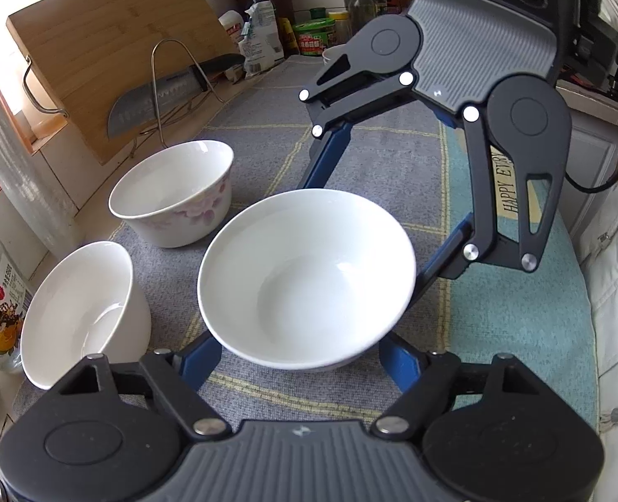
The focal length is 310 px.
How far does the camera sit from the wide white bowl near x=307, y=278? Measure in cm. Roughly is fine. around 18 centimeters
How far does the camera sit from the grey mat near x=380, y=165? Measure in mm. around 284 millimeters
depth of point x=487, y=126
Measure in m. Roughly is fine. around 0.11 meters
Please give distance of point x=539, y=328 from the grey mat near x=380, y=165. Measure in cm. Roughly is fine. around 20 centimeters
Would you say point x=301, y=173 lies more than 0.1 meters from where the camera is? yes
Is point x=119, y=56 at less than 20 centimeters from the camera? no
